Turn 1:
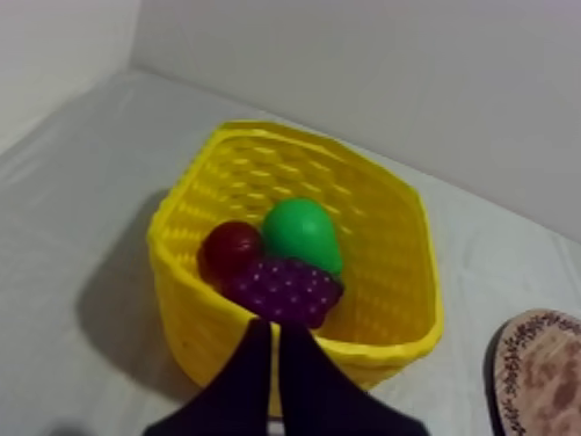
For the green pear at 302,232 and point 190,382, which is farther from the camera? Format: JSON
{"result": "green pear at 302,232"}
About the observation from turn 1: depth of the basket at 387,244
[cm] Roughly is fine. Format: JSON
{"result_cm": 37}
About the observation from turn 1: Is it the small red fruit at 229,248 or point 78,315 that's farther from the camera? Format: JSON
{"result": "small red fruit at 229,248"}
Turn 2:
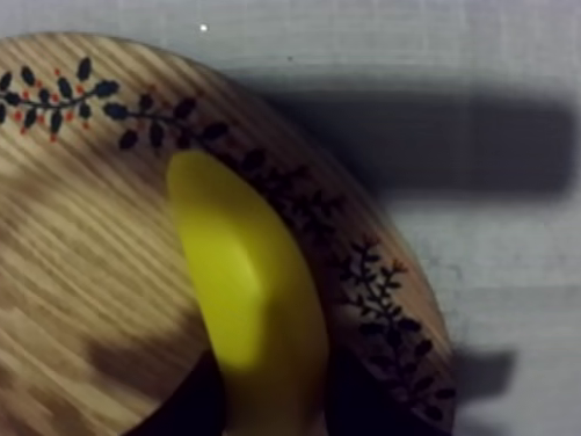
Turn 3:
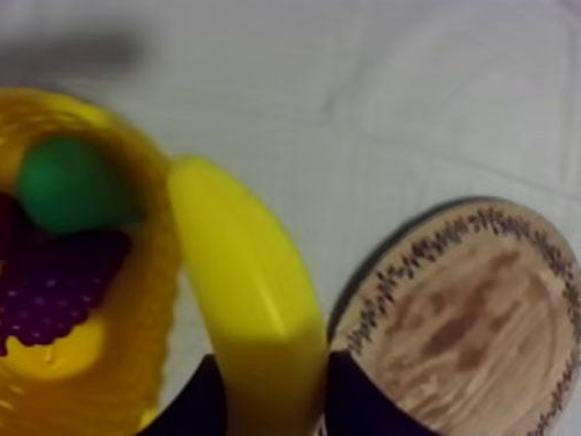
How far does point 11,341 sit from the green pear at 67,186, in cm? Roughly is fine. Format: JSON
{"result_cm": 14}
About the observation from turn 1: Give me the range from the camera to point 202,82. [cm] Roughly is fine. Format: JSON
{"result_cm": 65}
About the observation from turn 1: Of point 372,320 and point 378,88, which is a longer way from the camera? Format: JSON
{"result": "point 378,88"}
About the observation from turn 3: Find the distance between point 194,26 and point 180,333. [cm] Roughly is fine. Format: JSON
{"result_cm": 25}
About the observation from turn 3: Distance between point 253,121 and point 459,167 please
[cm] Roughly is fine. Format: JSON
{"result_cm": 19}
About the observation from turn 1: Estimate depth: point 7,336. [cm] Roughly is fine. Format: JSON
{"result_cm": 26}
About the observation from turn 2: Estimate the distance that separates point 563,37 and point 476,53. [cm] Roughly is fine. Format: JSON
{"result_cm": 2}
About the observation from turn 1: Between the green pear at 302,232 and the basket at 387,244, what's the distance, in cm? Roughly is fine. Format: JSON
{"result_cm": 7}
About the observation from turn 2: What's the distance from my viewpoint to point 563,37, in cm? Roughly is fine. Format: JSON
{"result_cm": 8}
